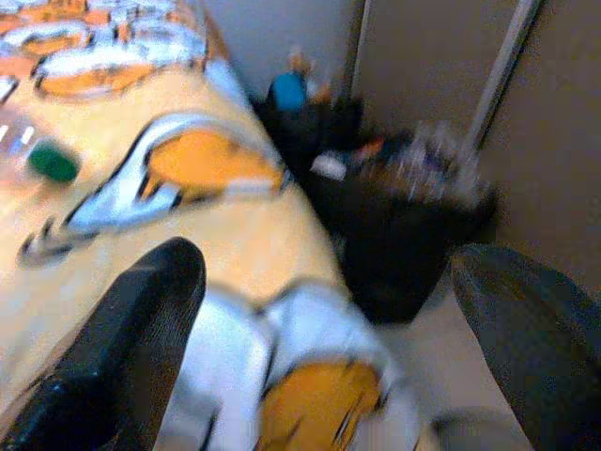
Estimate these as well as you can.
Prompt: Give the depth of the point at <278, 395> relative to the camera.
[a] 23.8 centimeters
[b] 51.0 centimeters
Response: [a]

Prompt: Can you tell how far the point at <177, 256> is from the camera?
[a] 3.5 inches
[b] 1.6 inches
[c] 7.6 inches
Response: [a]

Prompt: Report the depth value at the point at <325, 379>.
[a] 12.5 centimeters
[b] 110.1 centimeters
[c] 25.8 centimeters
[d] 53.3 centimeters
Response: [c]

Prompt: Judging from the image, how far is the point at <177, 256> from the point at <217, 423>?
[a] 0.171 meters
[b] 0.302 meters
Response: [a]

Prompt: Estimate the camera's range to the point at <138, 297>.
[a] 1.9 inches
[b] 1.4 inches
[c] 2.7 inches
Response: [c]

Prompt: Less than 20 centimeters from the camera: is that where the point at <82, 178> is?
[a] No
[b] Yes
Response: [a]

